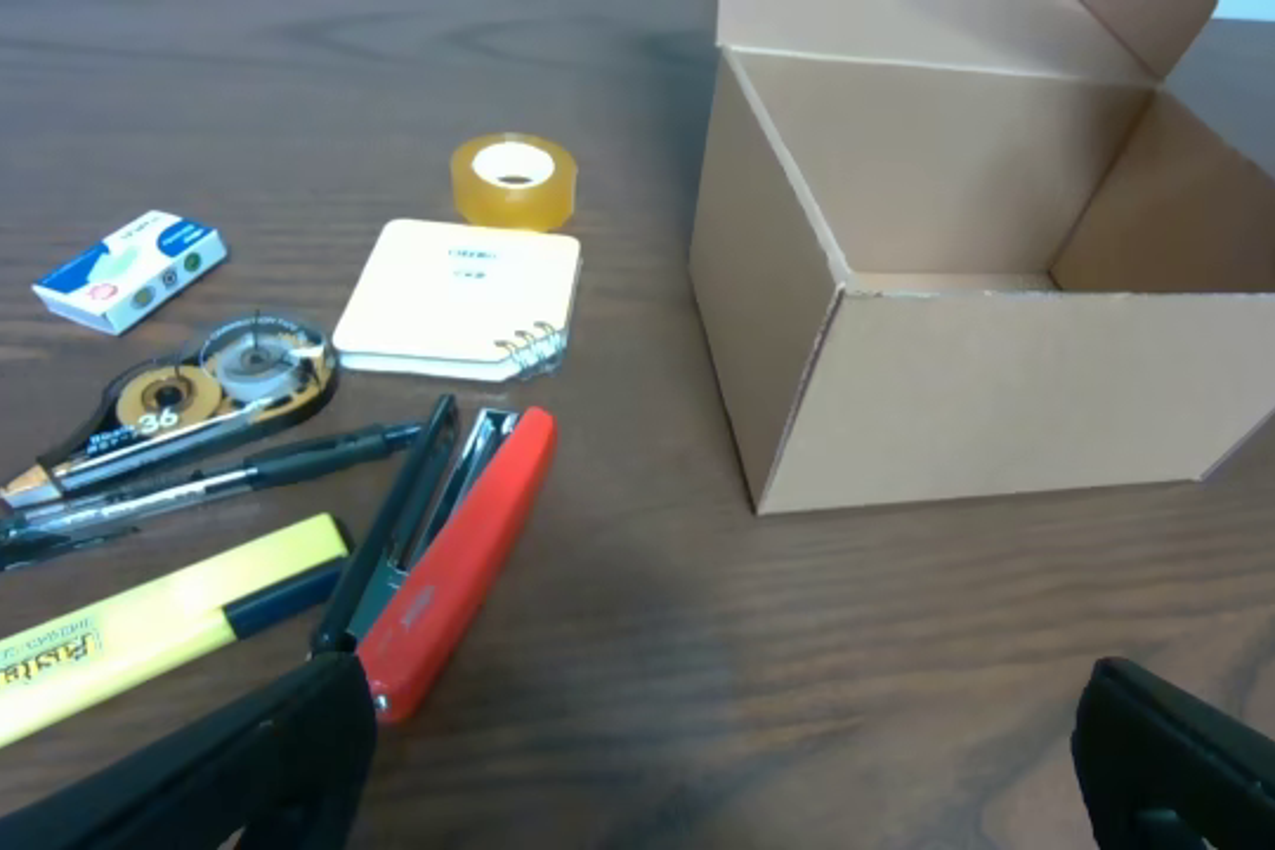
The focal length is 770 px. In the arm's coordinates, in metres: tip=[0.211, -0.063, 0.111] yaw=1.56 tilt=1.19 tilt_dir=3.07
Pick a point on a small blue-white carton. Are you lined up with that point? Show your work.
Small blue-white carton: at (112, 284)
Where the gripper would land if it went straight down: below the image
Error right in the image ~ -0.198 m
Error up in the image ~ 0.174 m
Image right, in the arm's axes = (cos(yaw), sin(yaw)) = (cos(1.56), sin(1.56)) = (0.011, 1.000)
Image up, in the arm's axes = (-sin(yaw), cos(yaw)) = (-1.000, 0.011)
Move = error right * image right + error up * image up = -0.198 * (0.011, 1.000) + 0.174 * (-1.000, 0.011) = (-0.176, -0.196) m
New position = tip + move = (0.211, -0.063) + (-0.176, -0.196) = (0.035, -0.259) m
Length of the move = sqrt((-0.176)**2 + (-0.196)**2) = 0.263 m
Lined up (within 0.02 m)? 0.263 >= 0.02, so no
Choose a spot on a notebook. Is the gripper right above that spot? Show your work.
Notebook: at (459, 310)
Where the gripper would land if it went straight down: below the image
Error right in the image ~ -0.081 m
Error up in the image ~ 0.184 m
Image right, in the arm's axes = (cos(yaw), sin(yaw)) = (cos(1.56), sin(1.56)) = (0.011, 1.000)
Image up, in the arm's axes = (-sin(yaw), cos(yaw)) = (-1.000, 0.011)
Move = error right * image right + error up * image up = -0.081 * (0.011, 1.000) + 0.184 * (-1.000, 0.011) = (-0.185, -0.079) m
New position = tip + move = (0.211, -0.063) + (-0.185, -0.079) = (0.026, -0.142) m
Length of the move = sqrt((-0.185)**2 + (-0.079)**2) = 0.201 m
Lined up (within 0.02 m)? 0.201 >= 0.02, so no
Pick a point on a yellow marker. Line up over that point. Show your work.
Yellow marker: at (43, 674)
Where the gripper would land if it went straight down: below the image
Error right in the image ~ -0.147 m
Error up in the image ~ 0.038 m
Image right, in the arm's axes = (cos(yaw), sin(yaw)) = (cos(1.56), sin(1.56)) = (0.011, 1.000)
Image up, in the arm's axes = (-sin(yaw), cos(yaw)) = (-1.000, 0.011)
Move = error right * image right + error up * image up = -0.147 * (0.011, 1.000) + 0.038 * (-1.000, 0.011) = (-0.040, -0.147) m
New position = tip + move = (0.211, -0.063) + (-0.040, -0.147) = (0.171, -0.210) m
Length of the move = sqrt((-0.040)**2 + (-0.147)**2) = 0.152 m
Already lined up (within 0.02 m)? 0.152 >= 0.02, so no
